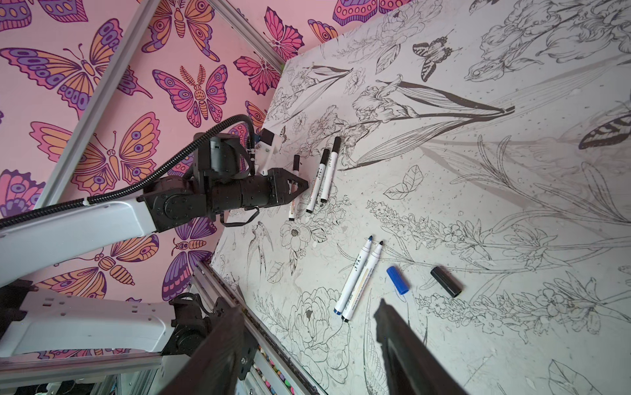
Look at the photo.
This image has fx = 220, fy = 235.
Would moving the loose black cap at pixel (445, 281) left or right bring it to the horizontal centre of the image? left
Would you say the loose blue cap at pixel (398, 279) sits to the right of the claw? Yes or no? yes
i'm wondering: would 30 centimeters forward take the fingertips past the loose black cap at pixel (445, 281)? Yes or no? yes
